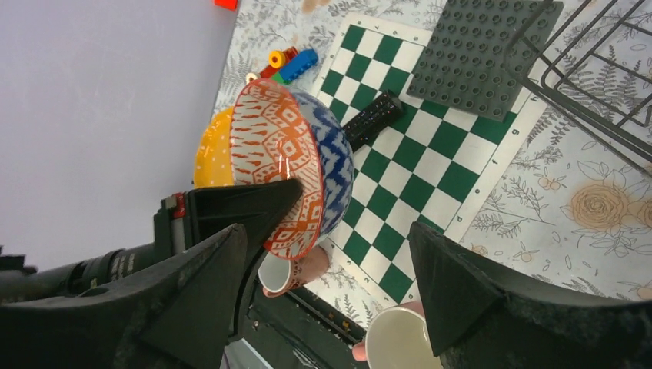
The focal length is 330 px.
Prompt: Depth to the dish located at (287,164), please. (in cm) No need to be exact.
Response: 26 centimetres

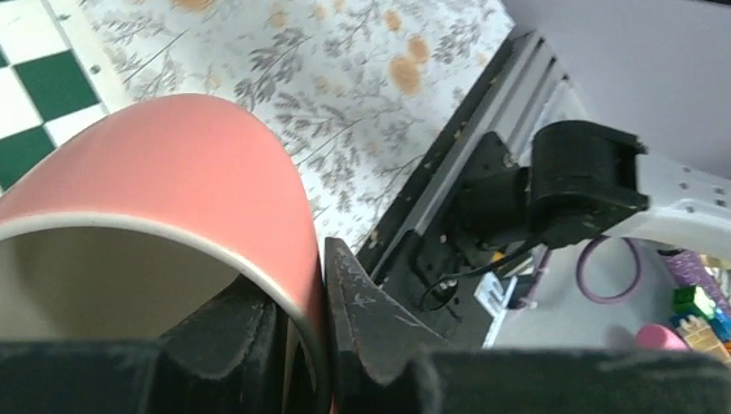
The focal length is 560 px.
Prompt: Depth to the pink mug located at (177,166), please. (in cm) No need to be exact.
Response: 10 centimetres

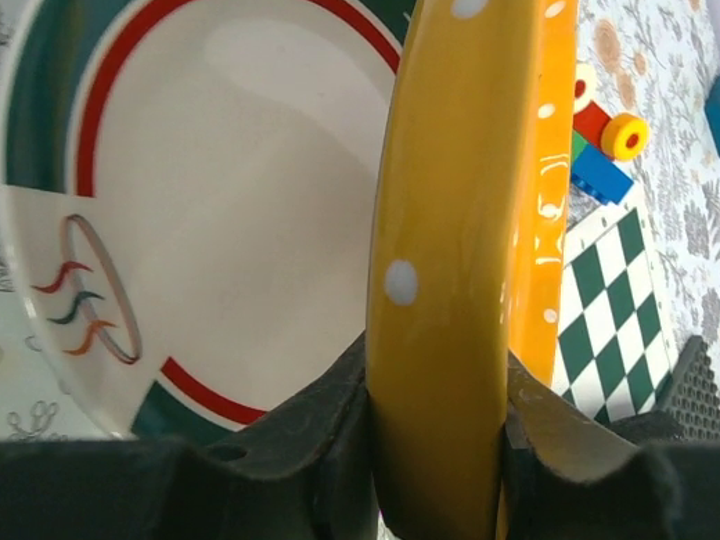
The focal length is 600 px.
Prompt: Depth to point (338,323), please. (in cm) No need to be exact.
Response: 24 centimetres

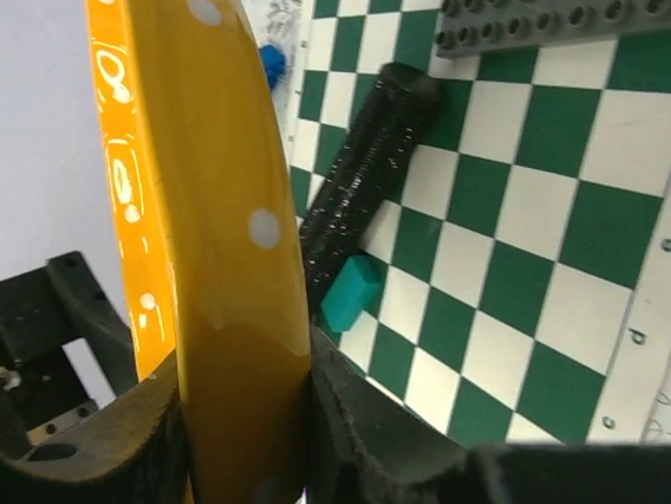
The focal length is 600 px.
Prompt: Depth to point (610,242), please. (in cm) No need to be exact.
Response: 26 centimetres

